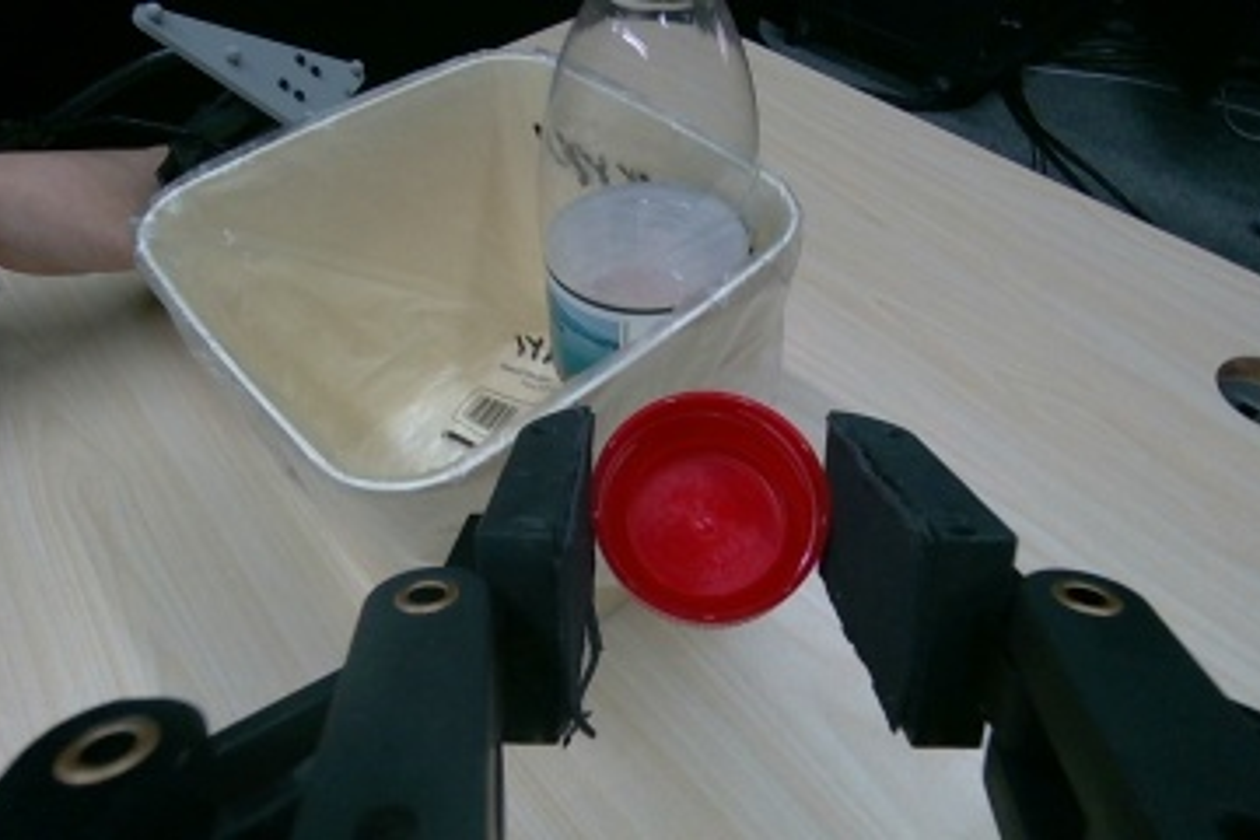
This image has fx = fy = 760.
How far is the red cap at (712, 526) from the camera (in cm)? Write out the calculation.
Real span: about 2.7 cm
Endpoints: (712, 393), (712, 621)
Span in the image = 621 - 393 = 228 px
Depth = focal length * real span / span in the image = 760 * 2.7 / 228 = 9.0 cm
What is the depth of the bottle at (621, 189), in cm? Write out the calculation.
Real span: about 5.7 cm
Endpoints: (540, 189), (750, 189)
Span in the image = 750 - 540 = 210 px
Depth = focal length * real span / span in the image = 760 * 5.7 / 210 = 20.6 cm
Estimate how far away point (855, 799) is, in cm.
25.5
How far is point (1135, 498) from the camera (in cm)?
32.6
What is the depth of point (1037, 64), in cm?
178.1
